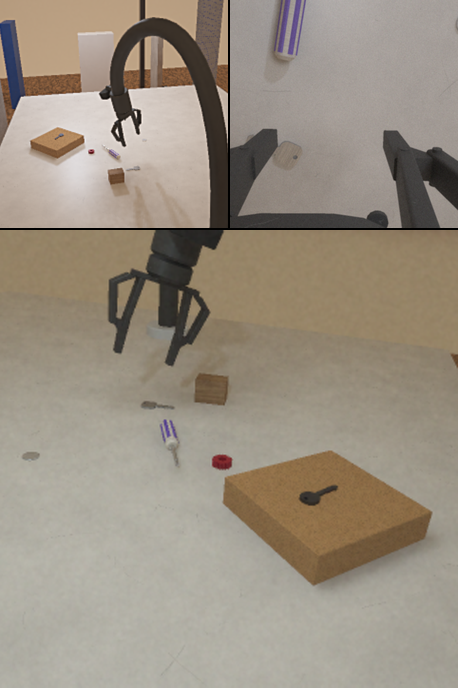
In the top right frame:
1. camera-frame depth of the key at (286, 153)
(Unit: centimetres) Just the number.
24.5
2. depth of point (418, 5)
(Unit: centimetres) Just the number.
24.7
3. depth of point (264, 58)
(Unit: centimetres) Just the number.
22.4
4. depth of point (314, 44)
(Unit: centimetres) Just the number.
23.1
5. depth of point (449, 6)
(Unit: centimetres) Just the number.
25.5
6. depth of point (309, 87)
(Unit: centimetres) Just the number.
23.9
